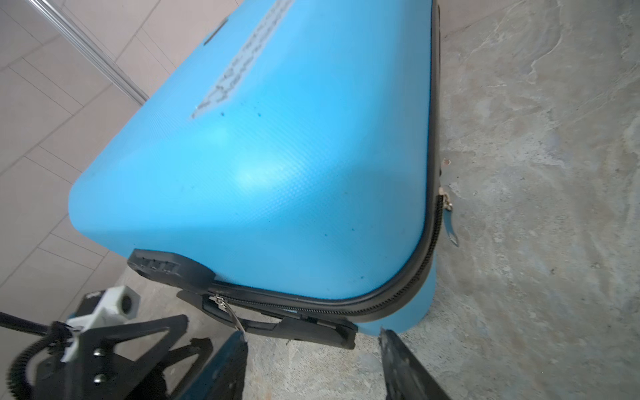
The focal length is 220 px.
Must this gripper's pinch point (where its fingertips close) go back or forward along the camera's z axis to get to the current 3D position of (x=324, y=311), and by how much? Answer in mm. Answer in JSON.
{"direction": "forward", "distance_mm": 30}

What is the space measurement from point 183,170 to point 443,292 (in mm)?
217

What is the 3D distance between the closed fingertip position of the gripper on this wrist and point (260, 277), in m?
0.048

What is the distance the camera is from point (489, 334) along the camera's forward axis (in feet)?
0.551

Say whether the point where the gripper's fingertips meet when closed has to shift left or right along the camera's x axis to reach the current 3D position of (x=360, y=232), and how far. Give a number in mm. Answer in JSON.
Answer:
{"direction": "right", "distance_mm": 21}

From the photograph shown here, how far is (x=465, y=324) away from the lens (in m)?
0.178

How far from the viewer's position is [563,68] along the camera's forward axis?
257mm

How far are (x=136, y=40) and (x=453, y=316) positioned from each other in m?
0.900

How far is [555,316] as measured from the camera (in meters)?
0.155

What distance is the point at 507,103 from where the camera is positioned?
26.9 centimetres

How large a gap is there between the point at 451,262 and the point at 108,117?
3.101 feet

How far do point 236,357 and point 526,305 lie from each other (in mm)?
207

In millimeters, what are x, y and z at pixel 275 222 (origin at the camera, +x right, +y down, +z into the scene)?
(-12, 3, 83)

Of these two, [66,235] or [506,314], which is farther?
[66,235]

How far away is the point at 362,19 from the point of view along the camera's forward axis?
0.101m

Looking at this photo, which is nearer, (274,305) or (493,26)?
(274,305)

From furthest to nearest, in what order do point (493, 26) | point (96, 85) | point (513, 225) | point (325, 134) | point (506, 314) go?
point (96, 85)
point (493, 26)
point (513, 225)
point (506, 314)
point (325, 134)

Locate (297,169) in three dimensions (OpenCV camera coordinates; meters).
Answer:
(-0.004, -0.014, 0.075)

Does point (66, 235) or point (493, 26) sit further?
point (66, 235)

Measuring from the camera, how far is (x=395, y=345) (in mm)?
80

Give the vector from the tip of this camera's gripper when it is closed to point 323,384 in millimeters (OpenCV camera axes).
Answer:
(15, 96, 113)

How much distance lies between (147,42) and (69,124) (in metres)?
0.301

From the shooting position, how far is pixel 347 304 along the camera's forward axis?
115 millimetres

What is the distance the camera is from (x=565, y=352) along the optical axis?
0.145 m

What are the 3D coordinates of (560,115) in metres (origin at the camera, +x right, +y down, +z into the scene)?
(0.258, -0.096, 0.230)

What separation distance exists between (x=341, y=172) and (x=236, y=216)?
0.044 m

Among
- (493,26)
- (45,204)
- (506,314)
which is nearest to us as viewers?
(506,314)
